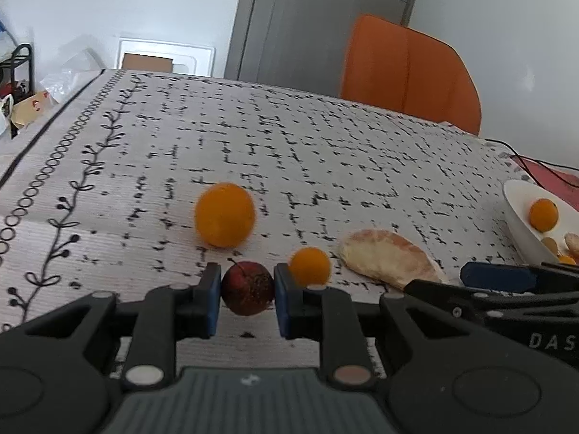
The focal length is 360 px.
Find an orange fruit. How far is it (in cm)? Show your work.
Position in the image: (224, 210)
Opposite edges: (225, 183), (225, 247)
Size in pixels = 247 − 183 = 64 px
True size ≈ 3.8 cm
Depth = focal length × true size / size in pixels = 360 × 3.8 / 64 = 21.4 cm
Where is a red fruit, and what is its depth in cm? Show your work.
Position in the image: (248, 283)
Opposite edges: (247, 261), (247, 315)
Size in pixels = 315 − 261 = 54 px
True size ≈ 2.1 cm
Depth = focal length × true size / size in pixels = 360 × 2.1 / 54 = 14.0 cm
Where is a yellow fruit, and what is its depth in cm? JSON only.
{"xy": [542, 214], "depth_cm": 30.4}
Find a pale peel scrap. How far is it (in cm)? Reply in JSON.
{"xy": [381, 255], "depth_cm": 21.8}
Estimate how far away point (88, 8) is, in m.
1.411
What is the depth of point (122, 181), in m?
0.243
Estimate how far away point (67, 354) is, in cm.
6.0
